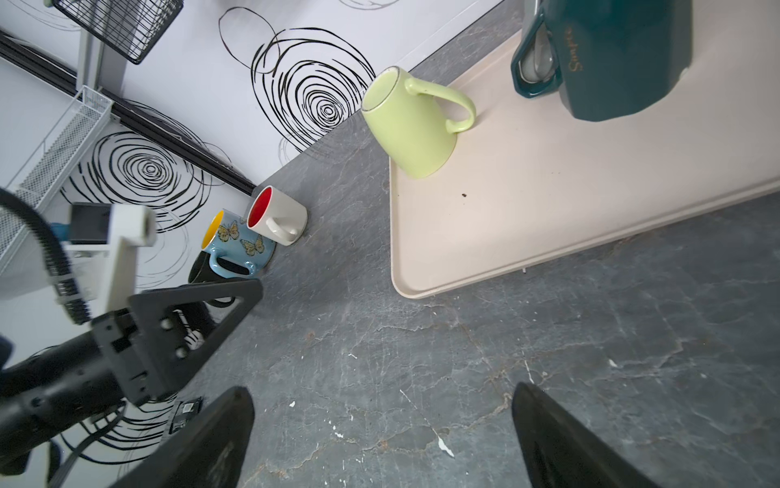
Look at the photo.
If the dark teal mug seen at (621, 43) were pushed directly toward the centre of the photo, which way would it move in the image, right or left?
left
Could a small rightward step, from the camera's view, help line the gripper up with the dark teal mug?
yes
